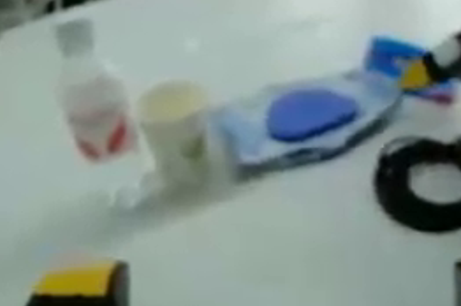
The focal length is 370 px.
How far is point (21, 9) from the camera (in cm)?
185.2
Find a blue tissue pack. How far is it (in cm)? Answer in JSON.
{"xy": [241, 120], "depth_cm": 40.6}
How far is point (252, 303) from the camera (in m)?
0.24
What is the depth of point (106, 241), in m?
0.28
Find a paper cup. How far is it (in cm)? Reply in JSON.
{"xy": [175, 106], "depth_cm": 31.4}
